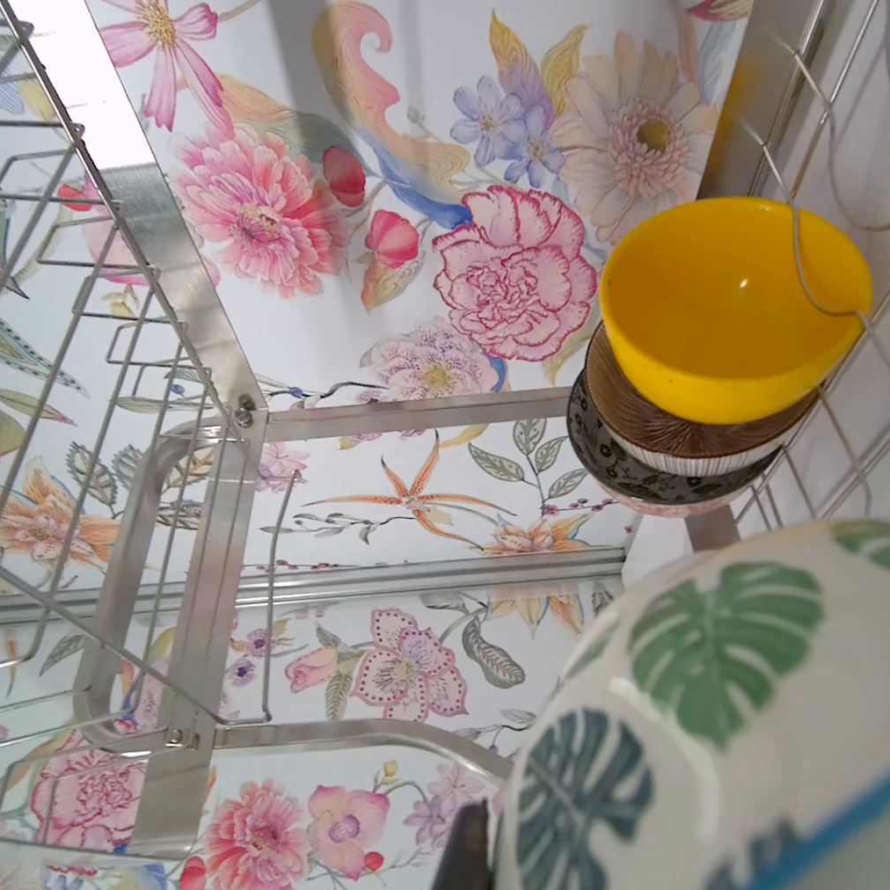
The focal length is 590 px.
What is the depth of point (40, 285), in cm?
43.6
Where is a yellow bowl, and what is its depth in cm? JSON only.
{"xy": [724, 382], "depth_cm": 23.4}
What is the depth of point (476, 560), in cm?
82.5
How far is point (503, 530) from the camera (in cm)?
77.0
